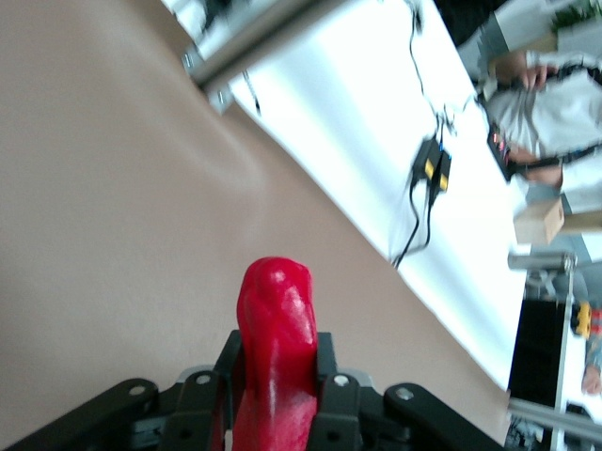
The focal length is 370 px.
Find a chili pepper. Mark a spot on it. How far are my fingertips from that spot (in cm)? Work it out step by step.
Where the fingertips would meet: at (281, 367), depth ~ 16.4 cm
Chili pepper: at (275, 309), depth ~ 13.5 cm
Ahead = object depth - fingertip depth = 13.5 - 16.4 = -2.9 cm
Right of the fingertips ~ 0.0 cm
Down from the fingertips ~ -3.3 cm
Distance = sqrt(ahead**2 + right**2 + down**2) = sqrt((-2.9)**2 + 0.0**2 + (-3.3)**2) = 4.4 cm
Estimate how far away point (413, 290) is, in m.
0.774
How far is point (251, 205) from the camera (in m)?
0.504
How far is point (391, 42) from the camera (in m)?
0.778
